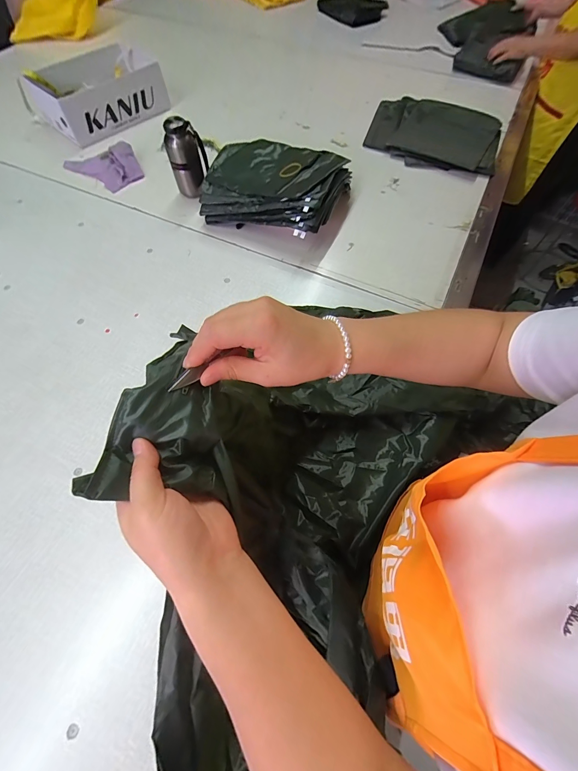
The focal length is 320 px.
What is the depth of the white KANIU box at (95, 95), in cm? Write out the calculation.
Edges: (31, 112), (161, 71)
Actual size ≈ 43.8 cm
Apparent size = √((161 − 31)² + (112 − 71)²) = 136 px
Depth = focal length × actual size ÷ apparent size = 320 × 43.8 ÷ 136 = 103.1 cm
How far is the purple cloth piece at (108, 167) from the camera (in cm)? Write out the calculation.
Edges: (65, 169), (131, 145)
Actual size ≈ 20.0 cm
Apparent size = √((131 − 65)² + (169 − 145)²) = 70 px
Depth = focal length × actual size ÷ apparent size = 320 × 20.0 ÷ 70 = 91.4 cm
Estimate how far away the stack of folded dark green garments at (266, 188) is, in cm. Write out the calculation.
Edges: (207, 173), (347, 191)
Actual size ≈ 36.3 cm
Apparent size = √((347 − 207)² + (191 − 173)²) = 141 px
Depth = focal length × actual size ÷ apparent size = 320 × 36.3 ÷ 141 = 82.4 cm
